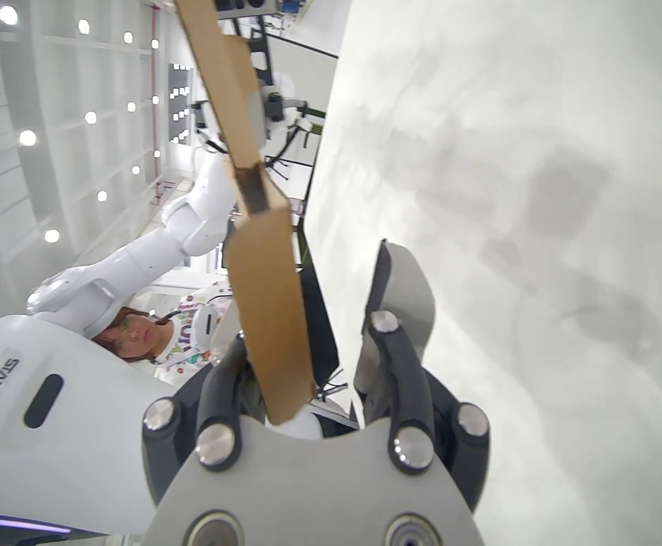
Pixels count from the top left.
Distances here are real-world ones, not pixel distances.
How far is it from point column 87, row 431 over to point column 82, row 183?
607.9 centimetres.
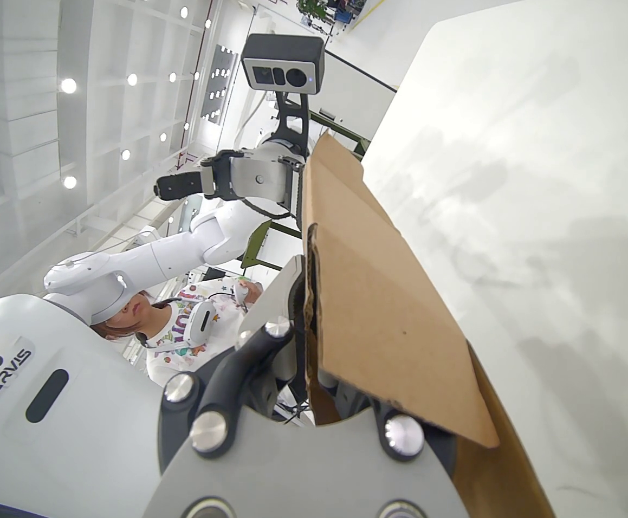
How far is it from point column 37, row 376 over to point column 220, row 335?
61.6 centimetres.
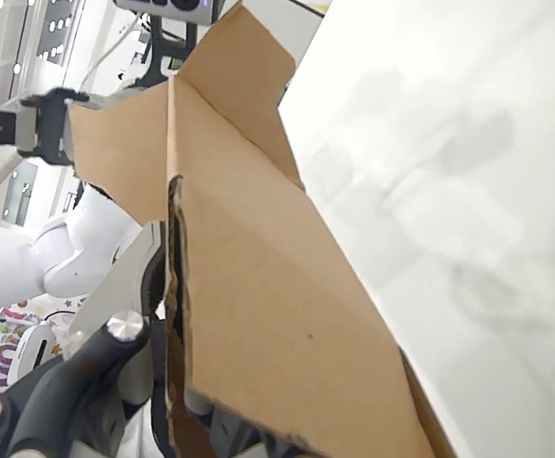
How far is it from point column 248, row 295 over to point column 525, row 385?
20.4 centimetres.
